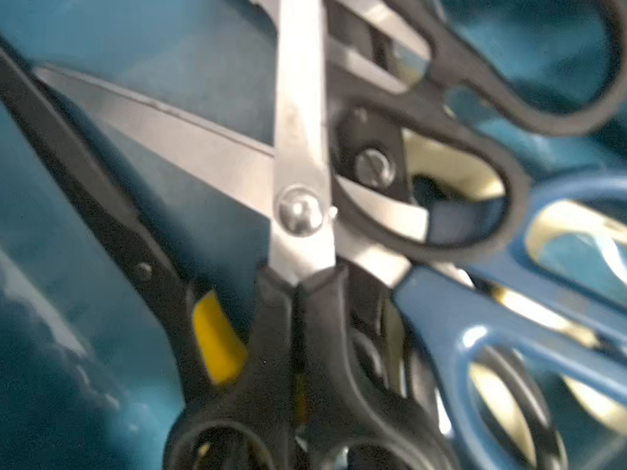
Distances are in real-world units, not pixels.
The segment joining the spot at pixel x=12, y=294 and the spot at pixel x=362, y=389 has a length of 3.7 inches.
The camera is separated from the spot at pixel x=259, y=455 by 3.1 inches.
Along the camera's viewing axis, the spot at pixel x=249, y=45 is 3.7 inches out.
